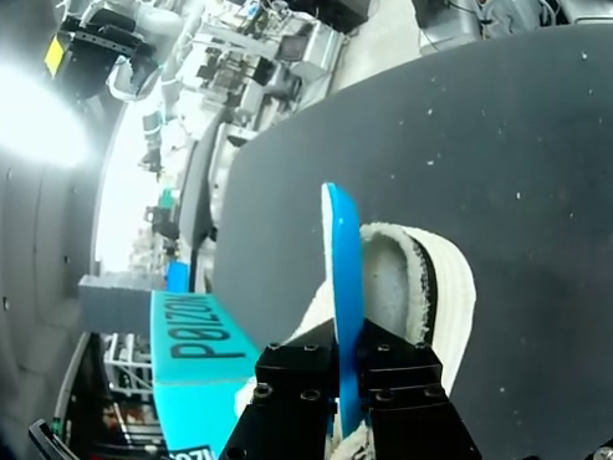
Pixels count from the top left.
How long would a straight line from the spot at (333, 26) to the blue insole at (340, 260) be? I need it in meters. Number only. 2.28
Need depth of the spot at (291, 91) from the camera. I need it in meters. Number only. 2.03
How far apart, point to point, are the spot at (164, 214) and the spot at (335, 47)? I need it in meters. Number only. 4.18
What's the as-the-crow-flies distance from the spot at (291, 91) to the spot at (527, 87)? I need it in meters. Number only. 2.23
distance from camera to the spot at (333, 26)? I need it in meters. Number only. 1.65
Guess how far the blue insole at (340, 260) is from the lens. I need it in meters. Number only. 0.09
